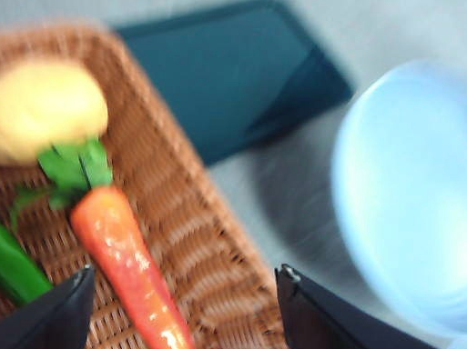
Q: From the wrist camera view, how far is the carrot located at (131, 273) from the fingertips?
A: The fingertips are 13.1 centimetres from the carrot located at (131, 273).
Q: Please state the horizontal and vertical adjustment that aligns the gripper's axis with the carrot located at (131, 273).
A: In the gripper's own frame, pointing the fingers straight at the carrot located at (131, 273) calls for a shift of 3.5 centimetres to the left and 6.4 centimetres down.
